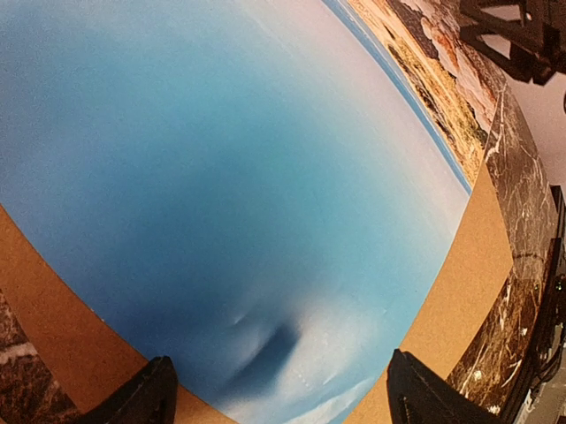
Looking at this photo, what's the depth of the spot at pixel x=401, y=337?
(1) 225 mm
(2) 147 mm
Answer: 2
Which is the more faraway one, the spot at pixel x=381, y=20 or the spot at pixel x=505, y=87?
(1) the spot at pixel x=505, y=87
(2) the spot at pixel x=381, y=20
Answer: 1
the depth at the spot at pixel x=33, y=232?
(1) 39 mm
(2) 18 mm
(3) 172 mm
(4) 82 mm
Answer: 4
What's the depth to the spot at pixel x=482, y=95?
(1) 404 mm
(2) 235 mm
(3) 693 mm
(4) 137 mm
Answer: 2
In terms of distance from the camera, does the spot at pixel x=256, y=367 exceed the spot at pixel x=333, y=42?
(1) Yes
(2) No
Answer: 2
Give an estimate of the distance between the spot at pixel x=333, y=42 and the spot at pixel x=401, y=337.
(1) 169 mm
(2) 26 mm
(3) 90 mm
(4) 48 mm
Answer: 1
